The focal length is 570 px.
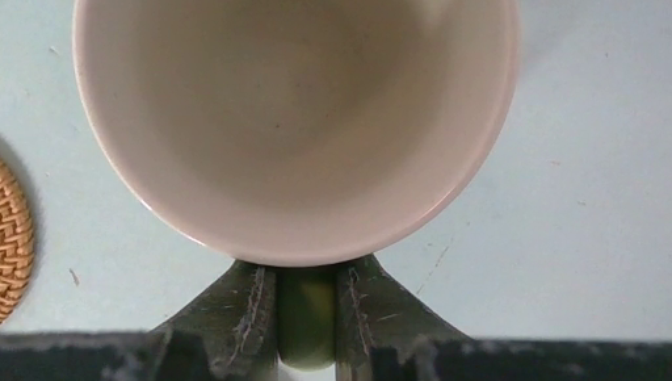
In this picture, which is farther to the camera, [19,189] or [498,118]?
[19,189]

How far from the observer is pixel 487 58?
0.336 feet

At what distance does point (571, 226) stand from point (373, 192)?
0.450 feet

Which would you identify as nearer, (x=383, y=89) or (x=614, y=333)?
(x=383, y=89)

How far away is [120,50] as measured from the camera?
0.10 metres

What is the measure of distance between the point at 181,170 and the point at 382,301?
0.05 metres

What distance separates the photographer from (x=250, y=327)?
8.1 centimetres

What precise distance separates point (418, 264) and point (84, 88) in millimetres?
154

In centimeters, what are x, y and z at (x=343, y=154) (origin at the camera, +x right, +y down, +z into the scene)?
(0.1, -0.8, 12.9)

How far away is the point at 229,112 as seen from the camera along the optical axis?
0.14 m

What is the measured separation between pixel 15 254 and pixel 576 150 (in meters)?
0.22

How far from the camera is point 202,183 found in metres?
0.11

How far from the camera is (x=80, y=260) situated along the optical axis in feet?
0.73

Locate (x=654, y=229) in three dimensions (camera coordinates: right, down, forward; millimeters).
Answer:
(121, 15, 220)

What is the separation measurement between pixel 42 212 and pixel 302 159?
0.14 meters

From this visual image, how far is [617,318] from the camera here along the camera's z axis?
0.746ft

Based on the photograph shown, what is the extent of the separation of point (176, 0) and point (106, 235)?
13.3cm

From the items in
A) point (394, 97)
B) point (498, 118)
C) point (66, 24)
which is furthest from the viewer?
point (66, 24)

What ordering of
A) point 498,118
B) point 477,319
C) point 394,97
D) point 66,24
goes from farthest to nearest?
point 477,319 → point 66,24 → point 394,97 → point 498,118

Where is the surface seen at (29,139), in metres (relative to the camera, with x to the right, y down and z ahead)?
(-0.120, -0.020, 0.214)

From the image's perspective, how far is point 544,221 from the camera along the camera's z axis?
0.721 feet

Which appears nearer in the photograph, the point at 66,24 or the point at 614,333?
the point at 66,24

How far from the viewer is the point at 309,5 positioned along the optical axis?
13.7cm
